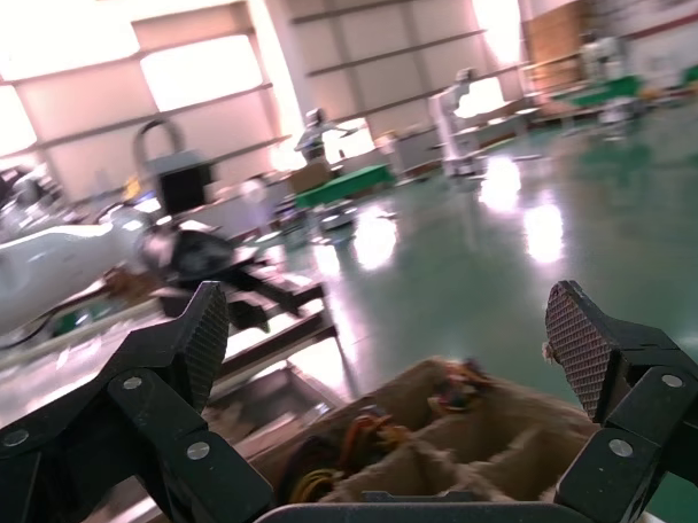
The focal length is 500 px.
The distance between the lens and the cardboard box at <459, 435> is 52.5 centimetres.
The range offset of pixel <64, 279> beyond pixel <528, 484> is 15.7 centimetres.
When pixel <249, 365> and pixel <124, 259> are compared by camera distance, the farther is pixel <249, 365>.
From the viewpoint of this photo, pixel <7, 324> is 59.9 centimetres away.
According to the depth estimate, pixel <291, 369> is 201.4 centimetres from the camera.
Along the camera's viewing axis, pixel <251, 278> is 43.9 centimetres out.
